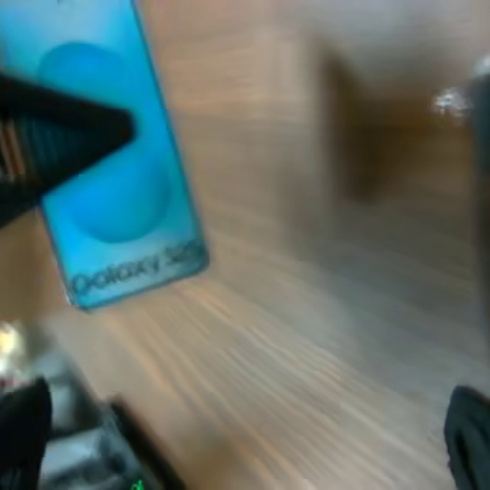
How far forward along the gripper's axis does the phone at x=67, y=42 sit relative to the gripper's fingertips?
0.140 metres in the pointing direction.
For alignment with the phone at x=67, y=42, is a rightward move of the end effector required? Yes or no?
no
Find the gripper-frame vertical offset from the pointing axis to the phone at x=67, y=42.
Go 0.071 metres up.
